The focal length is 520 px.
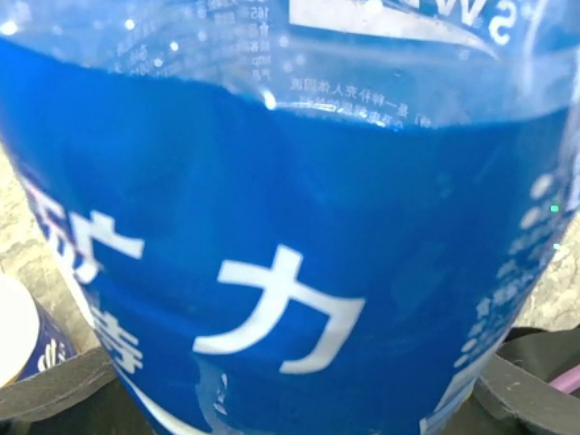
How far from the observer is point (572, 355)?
20.3 cm

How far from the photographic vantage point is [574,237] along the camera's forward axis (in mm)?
540

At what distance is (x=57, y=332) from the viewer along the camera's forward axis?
403 mm

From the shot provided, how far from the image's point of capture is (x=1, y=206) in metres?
0.55

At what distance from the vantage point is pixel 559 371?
197 mm

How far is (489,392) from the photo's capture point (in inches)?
3.21

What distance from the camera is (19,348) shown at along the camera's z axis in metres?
0.35

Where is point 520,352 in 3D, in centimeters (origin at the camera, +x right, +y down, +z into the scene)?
(9.3, 5.5, 20.0)

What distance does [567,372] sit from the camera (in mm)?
191

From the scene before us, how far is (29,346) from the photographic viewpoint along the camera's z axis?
35.7 cm
